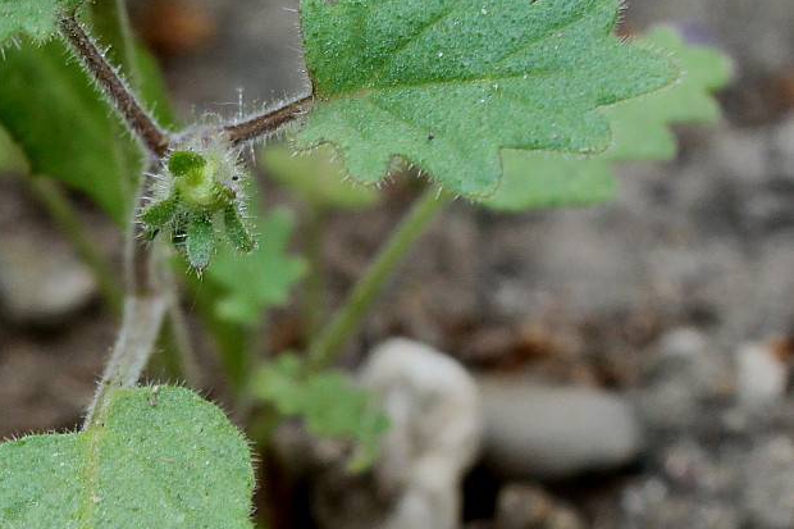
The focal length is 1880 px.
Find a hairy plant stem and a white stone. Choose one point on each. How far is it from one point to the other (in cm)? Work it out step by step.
Hairy plant stem: at (133, 325), depth ≈ 13.1 cm
White stone: at (415, 466), depth ≈ 14.6 cm
Offset across the image ≈ 2.4 cm
Depth offset = 14.6 - 13.1 = 1.5 cm
Total distance = √(offset across the image² + depth offset²) = √(2.4² + 1.5²) = 2.8 cm
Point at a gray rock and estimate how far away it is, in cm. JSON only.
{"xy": [17, 272], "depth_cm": 17.4}
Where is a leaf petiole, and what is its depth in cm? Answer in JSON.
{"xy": [375, 278], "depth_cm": 14.6}
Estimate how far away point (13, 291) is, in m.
0.17
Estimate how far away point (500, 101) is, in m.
0.11
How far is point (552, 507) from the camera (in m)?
0.15
